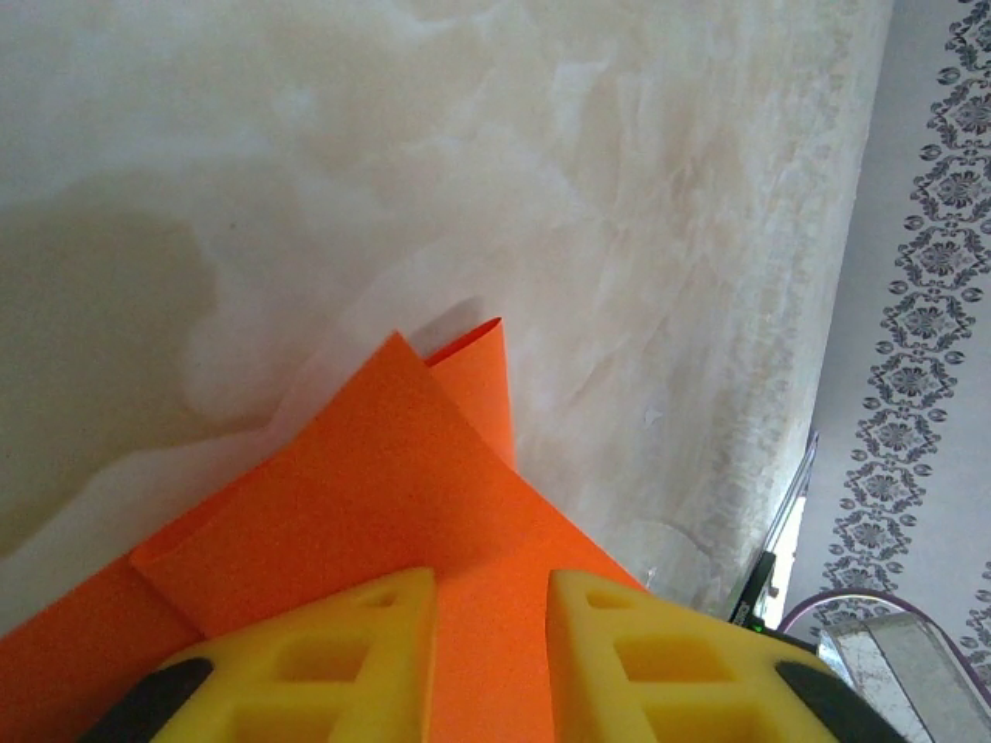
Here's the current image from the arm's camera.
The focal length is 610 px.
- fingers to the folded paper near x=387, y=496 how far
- approx. 25 millimetres
